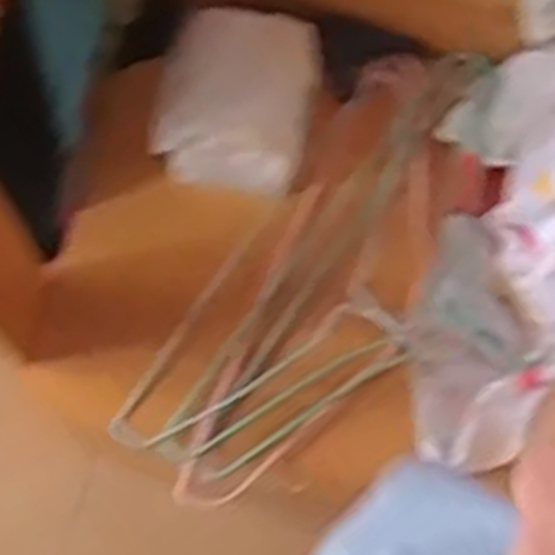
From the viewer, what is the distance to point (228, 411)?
950mm

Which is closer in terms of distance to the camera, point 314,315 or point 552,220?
point 552,220

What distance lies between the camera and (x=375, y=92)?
40.51 inches

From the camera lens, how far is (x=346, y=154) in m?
1.01

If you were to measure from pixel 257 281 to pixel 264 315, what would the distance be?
0.094 feet

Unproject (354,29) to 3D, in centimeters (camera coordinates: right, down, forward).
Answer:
(6.7, -21.4, 104.6)

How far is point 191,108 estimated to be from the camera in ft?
3.26

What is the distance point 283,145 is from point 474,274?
0.603ft

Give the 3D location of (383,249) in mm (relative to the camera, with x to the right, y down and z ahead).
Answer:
(85, -22, 968)

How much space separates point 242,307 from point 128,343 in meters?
0.10

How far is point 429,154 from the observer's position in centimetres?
100.7

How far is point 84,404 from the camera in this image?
1173 millimetres

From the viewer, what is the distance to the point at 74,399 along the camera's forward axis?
1181 mm

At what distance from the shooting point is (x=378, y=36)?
3.440 feet

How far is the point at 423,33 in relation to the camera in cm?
101.8

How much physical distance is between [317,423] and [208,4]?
36.9cm

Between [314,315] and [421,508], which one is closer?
[421,508]

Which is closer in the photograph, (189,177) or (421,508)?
(421,508)

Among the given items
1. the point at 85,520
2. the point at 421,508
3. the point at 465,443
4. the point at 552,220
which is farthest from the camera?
the point at 85,520

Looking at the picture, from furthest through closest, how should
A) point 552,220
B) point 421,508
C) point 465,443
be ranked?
point 465,443 → point 552,220 → point 421,508

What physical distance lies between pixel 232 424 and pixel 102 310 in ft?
0.46

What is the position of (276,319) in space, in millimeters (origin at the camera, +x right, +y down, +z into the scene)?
(-1, 34, 981)

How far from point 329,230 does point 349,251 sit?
2.6 cm
